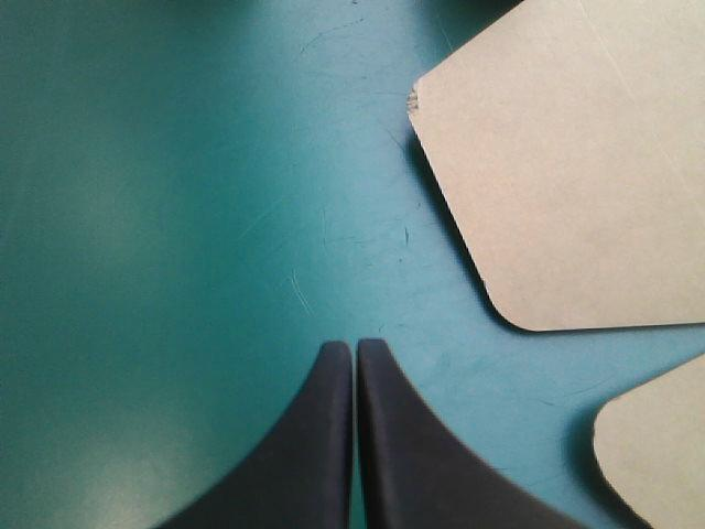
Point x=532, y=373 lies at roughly 22.9 centimeters from the camera.
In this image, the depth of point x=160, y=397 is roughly 23.2 centimeters.
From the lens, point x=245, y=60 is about 29.6 centimeters away.
